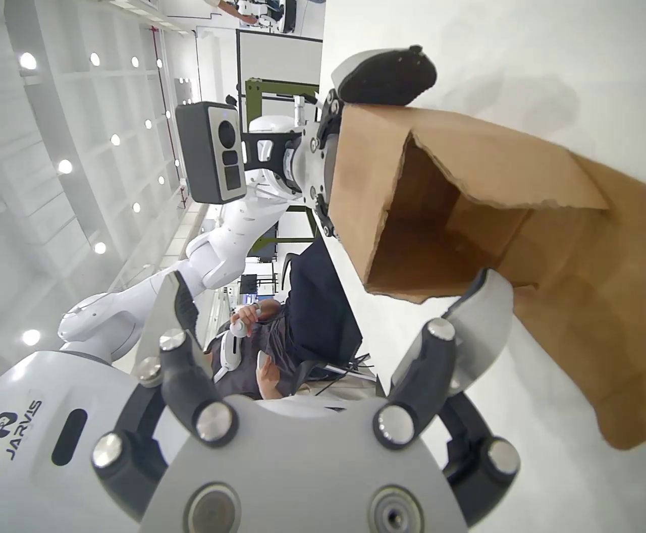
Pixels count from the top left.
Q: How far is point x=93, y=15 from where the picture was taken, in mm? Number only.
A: 4004
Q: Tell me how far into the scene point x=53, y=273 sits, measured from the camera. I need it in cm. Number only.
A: 381.7
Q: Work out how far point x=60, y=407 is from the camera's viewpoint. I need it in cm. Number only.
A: 28.9
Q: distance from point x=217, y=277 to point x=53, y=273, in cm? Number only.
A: 536.4
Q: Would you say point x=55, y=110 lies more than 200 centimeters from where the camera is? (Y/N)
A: Y
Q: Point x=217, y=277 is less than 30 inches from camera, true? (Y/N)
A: Y
